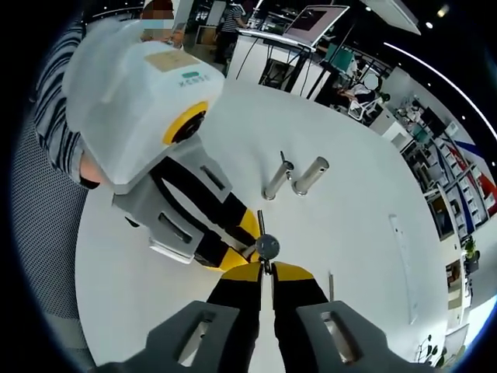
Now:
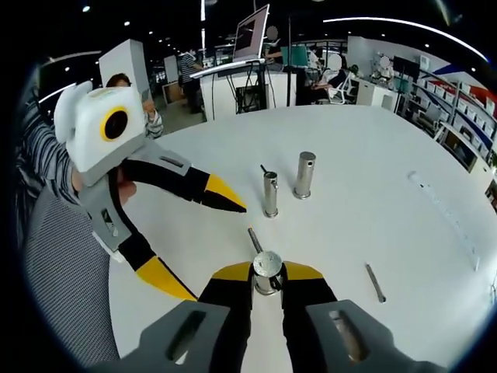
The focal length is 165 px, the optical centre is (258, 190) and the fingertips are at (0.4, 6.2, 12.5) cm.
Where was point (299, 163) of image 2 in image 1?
[312, 164]
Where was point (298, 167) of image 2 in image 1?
[308, 167]
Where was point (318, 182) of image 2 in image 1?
[318, 186]
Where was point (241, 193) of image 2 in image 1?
[247, 166]
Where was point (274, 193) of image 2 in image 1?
[282, 181]
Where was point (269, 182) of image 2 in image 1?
[284, 171]
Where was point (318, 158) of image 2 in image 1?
[329, 167]
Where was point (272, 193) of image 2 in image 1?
[280, 182]
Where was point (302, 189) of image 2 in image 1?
[302, 186]
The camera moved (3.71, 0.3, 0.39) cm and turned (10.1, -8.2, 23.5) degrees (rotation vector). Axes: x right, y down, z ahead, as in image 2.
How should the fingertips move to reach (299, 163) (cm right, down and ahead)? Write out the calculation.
In image 1: (312, 164)
Lens distortion: small
Without the rotation = (312, 164) rotated by (-10.1, 8.2, -23.5) degrees = (328, 167)
Shift in x = 328 - 299 = 29 px
Pixels from centre = 328 - 258 = 70 px
Depth = (focal length * move right - pixels from centre * move ahead) / shift = (165 * 3.71 - 70 * 0.39) / 29 = (612.15 - 27.3) / 29 = 584.85 / 29 = 20.2 cm
Right of the camera: about 5.2 cm
Down from the camera: about -3.4 cm
Offset = (right, down, depth) - fingertips = (5.2, -3.4, 20.2) - (0.4, 6.2, 12.5) = (4.8, -9.6, 7.7) cm
Between the fingers? no
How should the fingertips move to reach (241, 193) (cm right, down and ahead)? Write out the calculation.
In image 1: (247, 166)
Lens distortion: small
Without the rotation = (247, 166) rotated by (-10.1, 8.2, -23.5) degrees = (267, 196)
Shift in x = 267 - 241 = 26 px
Pixels from centre = 267 - 258 = 9 px
Depth = (focal length * move right - pixels from centre * move ahead) / shift = (165 * 3.71 - 9 * 0.39) / 26 = (612.15 - 3.51) / 26 = 608.64 / 26 = 23.4 cm
Right of the camera = (x - centre x) * depth / focal length = (241 - 258) * 23.4 / 165 = -2.4 cm
Down from the camera = (y - centre y) * depth / focal length = (193 - 190) * 23.4 / 165 = 0.4 cm
Offset = (right, down, depth) - fingertips = (-2.4, 0.4, 23.4) - (0.4, 6.2, 12.5) = (-2.8, -5.8, 10.9) cm
Between the fingers? no
